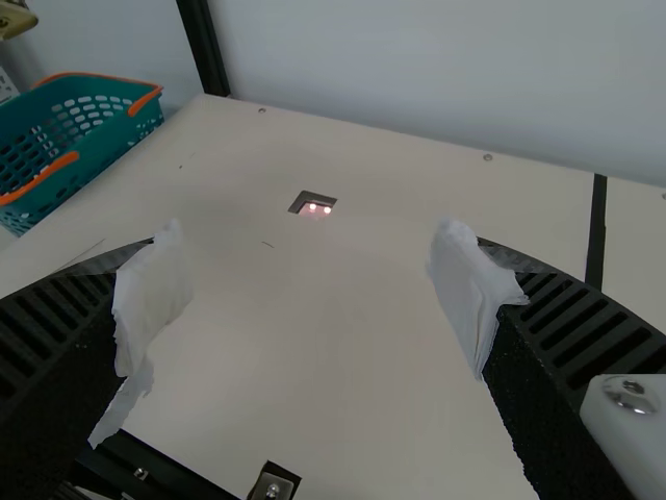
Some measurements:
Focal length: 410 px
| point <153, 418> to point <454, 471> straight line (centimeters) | 31.6 |
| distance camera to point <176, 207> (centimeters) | 65.0 |
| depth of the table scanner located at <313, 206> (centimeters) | 62.8 |
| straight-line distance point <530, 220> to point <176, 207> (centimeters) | 53.6 |
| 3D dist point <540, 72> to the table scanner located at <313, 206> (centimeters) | 39.6 |
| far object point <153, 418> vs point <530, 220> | point <530, 220> |
